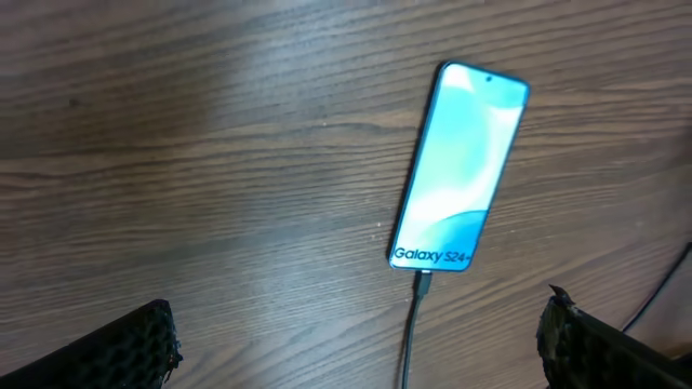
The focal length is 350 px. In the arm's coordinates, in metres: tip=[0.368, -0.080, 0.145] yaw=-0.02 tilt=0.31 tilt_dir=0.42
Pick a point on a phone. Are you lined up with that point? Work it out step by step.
Phone: at (479, 97)
Spot straight below the gripper: (281, 174)
Gap right in the image ≈ 0.140 m
Gap up in the image ≈ 0.050 m
Image right, in the arm's axes = (cos(yaw), sin(yaw)) = (cos(-0.02), sin(-0.02)) = (1.000, -0.020)
Image up, in the arm's axes = (-sin(yaw), cos(yaw)) = (0.020, 1.000)
Move = gap right * image right + gap up * image up = 0.140 * (1.000, -0.020) + 0.050 * (0.020, 1.000) = (0.141, 0.047) m
Target = tip + move = (0.368, -0.080) + (0.141, 0.047) = (0.509, -0.033) m
Length of the move = sqrt(0.141^2 + 0.047^2) = 0.149 m
Lined up (within 0.02 m)? 0.149 >= 0.02, so no
